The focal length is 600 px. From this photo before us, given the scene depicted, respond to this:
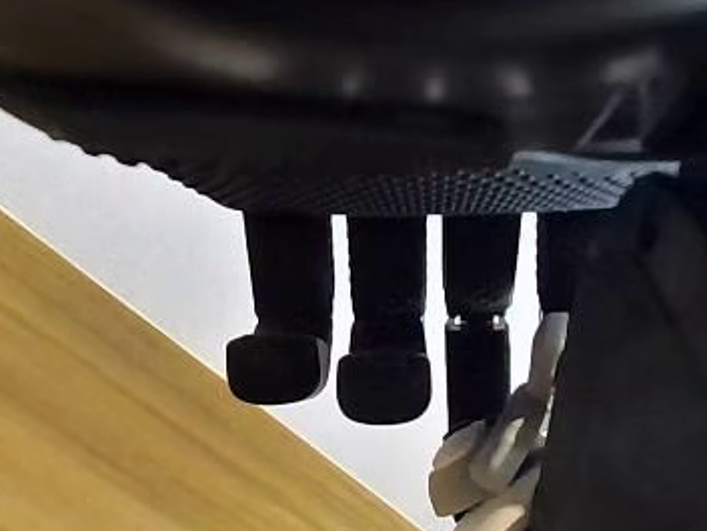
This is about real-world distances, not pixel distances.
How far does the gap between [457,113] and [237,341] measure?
3.28 inches

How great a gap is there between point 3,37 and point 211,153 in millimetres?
19

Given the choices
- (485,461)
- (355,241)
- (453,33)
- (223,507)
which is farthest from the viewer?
(223,507)

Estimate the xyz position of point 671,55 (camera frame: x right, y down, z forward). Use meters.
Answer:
(0.025, -0.016, 0.045)

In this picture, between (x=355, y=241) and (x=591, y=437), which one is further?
(x=355, y=241)

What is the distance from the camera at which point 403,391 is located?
12.4cm

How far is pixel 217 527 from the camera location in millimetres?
159

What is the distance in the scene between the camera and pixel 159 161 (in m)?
0.069

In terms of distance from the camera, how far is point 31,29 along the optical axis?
56 millimetres

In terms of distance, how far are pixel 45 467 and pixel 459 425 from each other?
0.093m

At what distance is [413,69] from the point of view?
0.050 m

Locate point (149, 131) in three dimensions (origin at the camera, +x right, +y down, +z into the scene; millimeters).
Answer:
(-20, -13, 63)

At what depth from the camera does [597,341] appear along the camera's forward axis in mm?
58

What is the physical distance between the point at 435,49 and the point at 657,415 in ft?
0.123

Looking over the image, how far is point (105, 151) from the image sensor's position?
0.067 metres

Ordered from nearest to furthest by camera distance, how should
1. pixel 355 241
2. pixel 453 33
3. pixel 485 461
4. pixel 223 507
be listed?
pixel 453 33 → pixel 485 461 → pixel 355 241 → pixel 223 507

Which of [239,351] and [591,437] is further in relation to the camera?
[239,351]

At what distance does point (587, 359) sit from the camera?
5.9cm

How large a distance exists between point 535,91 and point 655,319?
0.91 inches

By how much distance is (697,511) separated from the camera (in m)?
0.047

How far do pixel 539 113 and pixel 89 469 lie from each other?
0.444 ft

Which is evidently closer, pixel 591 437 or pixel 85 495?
pixel 591 437

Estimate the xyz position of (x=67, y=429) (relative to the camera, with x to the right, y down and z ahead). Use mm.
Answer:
(-66, 38, 143)
